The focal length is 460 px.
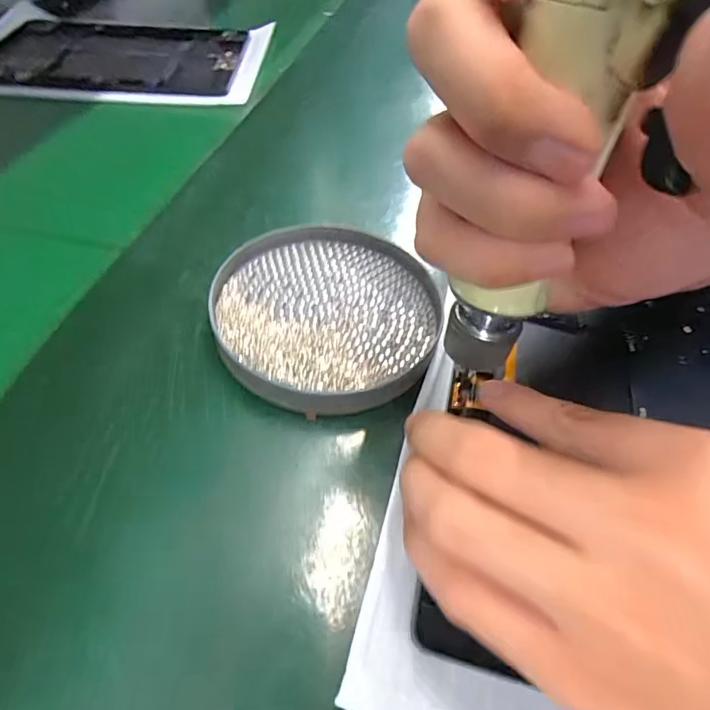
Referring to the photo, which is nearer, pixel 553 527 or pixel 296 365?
pixel 553 527

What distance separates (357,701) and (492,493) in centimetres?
8.1

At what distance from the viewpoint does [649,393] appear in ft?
0.850

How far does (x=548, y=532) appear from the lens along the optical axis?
11.5 cm

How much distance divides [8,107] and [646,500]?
55.9 centimetres

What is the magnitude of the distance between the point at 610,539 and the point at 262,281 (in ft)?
0.647

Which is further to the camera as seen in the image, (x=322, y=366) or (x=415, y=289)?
(x=415, y=289)

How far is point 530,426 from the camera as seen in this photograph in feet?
0.556

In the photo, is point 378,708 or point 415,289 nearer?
point 378,708

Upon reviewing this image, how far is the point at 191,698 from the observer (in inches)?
24.64

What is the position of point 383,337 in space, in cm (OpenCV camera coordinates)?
(1.4, -0.9, 23.1)

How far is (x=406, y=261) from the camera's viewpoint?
0.861 feet

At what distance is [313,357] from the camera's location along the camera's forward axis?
0.216 metres

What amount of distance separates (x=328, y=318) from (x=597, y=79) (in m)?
0.154

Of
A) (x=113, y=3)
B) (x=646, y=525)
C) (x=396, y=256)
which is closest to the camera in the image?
(x=646, y=525)

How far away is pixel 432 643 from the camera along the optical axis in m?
0.149

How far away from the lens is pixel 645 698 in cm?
10.4

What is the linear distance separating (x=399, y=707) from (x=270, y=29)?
0.640m

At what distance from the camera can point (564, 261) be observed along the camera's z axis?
0.129 metres

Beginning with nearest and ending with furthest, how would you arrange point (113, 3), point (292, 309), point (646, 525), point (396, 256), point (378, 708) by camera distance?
point (646, 525) → point (378, 708) → point (292, 309) → point (396, 256) → point (113, 3)

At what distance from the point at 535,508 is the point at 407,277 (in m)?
0.167

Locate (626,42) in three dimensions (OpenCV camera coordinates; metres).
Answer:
(0.057, -0.066, 0.097)

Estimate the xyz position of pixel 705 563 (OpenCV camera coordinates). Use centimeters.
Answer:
(7.7, 4.6, 10.1)
